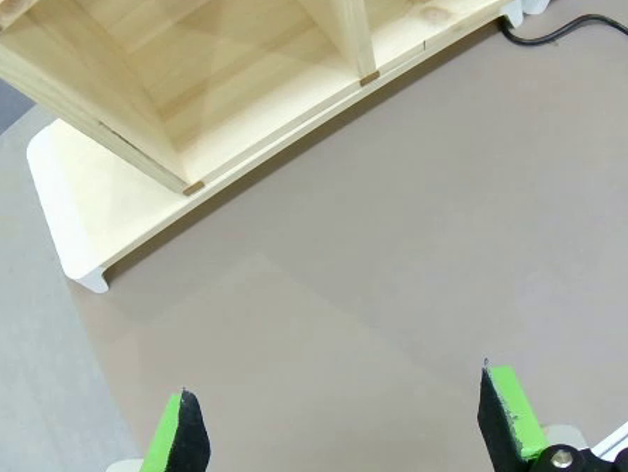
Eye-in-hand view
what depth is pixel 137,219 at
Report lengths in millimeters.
478 millimeters

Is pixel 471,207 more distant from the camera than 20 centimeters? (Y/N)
Y

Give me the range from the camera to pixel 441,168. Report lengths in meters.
0.485 meters

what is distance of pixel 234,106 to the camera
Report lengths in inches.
18.3 inches

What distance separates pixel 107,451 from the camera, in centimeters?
134.5 centimeters

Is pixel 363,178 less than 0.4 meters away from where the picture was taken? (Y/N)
N

